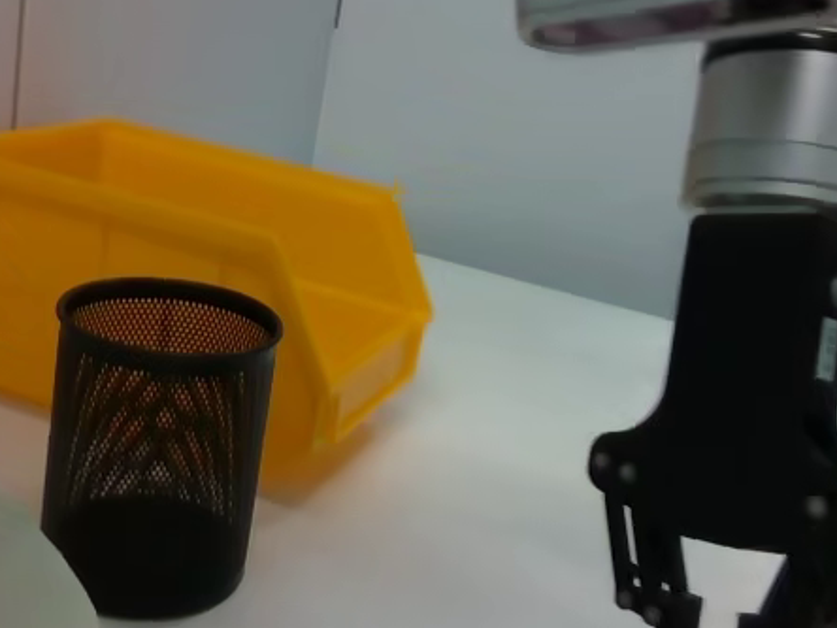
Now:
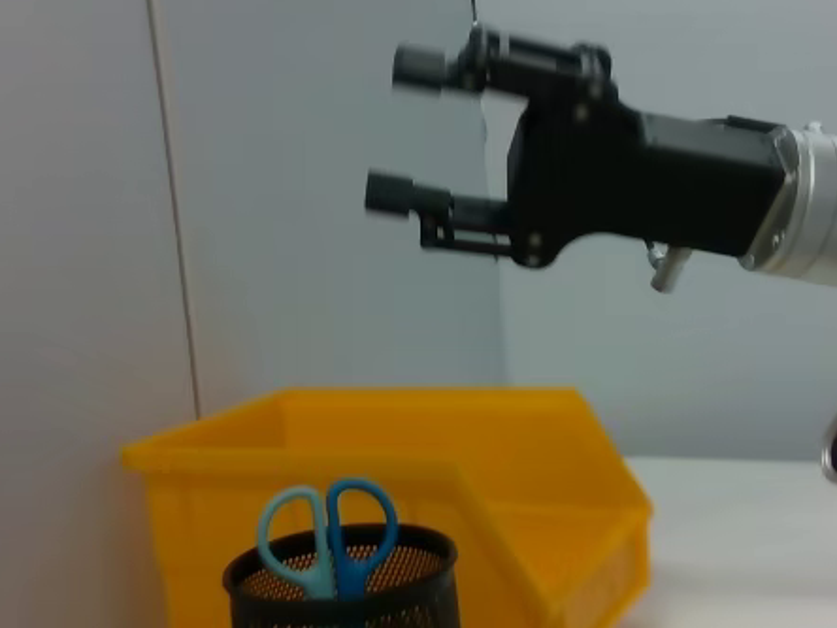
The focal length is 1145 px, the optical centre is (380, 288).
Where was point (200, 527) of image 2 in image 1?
[4, 240]
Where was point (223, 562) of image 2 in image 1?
[21, 279]
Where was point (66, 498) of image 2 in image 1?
out of view
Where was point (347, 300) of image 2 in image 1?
[185, 39]
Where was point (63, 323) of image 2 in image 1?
out of view
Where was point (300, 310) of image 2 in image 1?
[136, 39]
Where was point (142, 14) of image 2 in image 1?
out of view
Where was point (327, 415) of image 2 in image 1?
[146, 155]
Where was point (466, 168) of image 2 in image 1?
out of view
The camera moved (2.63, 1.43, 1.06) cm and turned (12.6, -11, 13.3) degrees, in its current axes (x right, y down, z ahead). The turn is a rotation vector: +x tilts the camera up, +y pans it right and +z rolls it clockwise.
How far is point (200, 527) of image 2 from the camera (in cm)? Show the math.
Match in image 1: (4, 240)
Lens distortion: small
Corrected for the turn = (4, 240) rotated by (-12.6, 11, -13.3) degrees = (257, 551)
Shift in x = 257 - 200 = 57 px
Pixels from centre = 257 - 380 = -123 px
Depth = (focal length * move right - pixels from centre * move ahead) / shift = (1145 * 2.63 - (-123) * 1.06) / 57 = (3011.35 - (-130.38)) / 57 = 3141.73 / 57 = 55.1 cm
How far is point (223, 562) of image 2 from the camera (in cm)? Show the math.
Match in image 1: (21, 279)
Lens distortion: small
Corrected for the turn = (21, 279) rotated by (-12.6, 11, -13.3) degrees = (280, 586)
Shift in x = 280 - 223 = 57 px
Pixels from centre = 280 - 380 = -100 px
Depth = (focal length * move right - pixels from centre * move ahead) / shift = (1145 * 2.63 - (-100) * 1.06) / 57 = (3011.35 - (-106)) / 57 = 3117.35 / 57 = 54.7 cm
